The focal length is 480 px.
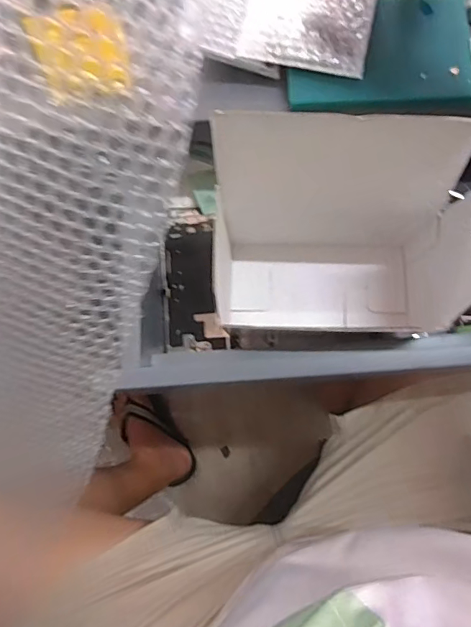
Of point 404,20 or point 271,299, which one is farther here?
point 271,299

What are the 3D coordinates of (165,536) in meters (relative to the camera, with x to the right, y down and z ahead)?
(-0.082, 0.267, 0.609)

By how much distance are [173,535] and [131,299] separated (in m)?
0.412

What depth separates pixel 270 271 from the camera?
1.731 feet

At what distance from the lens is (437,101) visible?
405 mm

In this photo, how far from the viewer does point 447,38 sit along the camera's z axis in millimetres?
404

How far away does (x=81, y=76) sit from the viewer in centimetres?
21.6

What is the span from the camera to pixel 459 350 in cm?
43.4

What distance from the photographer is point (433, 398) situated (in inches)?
21.69

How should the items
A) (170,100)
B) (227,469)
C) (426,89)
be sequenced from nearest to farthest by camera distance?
(170,100) → (426,89) → (227,469)

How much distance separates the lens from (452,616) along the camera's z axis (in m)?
0.277

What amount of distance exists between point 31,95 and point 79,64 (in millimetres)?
30

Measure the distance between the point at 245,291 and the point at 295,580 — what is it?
0.909 ft

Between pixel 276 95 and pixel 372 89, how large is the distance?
8.7 centimetres

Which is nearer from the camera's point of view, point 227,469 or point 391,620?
point 391,620

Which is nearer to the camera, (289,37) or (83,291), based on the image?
(83,291)

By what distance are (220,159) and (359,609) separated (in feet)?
1.070

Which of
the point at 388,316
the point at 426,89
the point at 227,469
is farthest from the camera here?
the point at 227,469

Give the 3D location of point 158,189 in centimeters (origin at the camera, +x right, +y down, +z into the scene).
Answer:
(-4.1, -6.9, 26.0)

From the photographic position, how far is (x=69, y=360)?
0.352 meters

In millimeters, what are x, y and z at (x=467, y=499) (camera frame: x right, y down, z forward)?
(260, 206, 530)

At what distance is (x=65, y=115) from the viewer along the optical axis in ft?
0.756

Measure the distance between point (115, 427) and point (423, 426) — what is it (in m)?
0.694
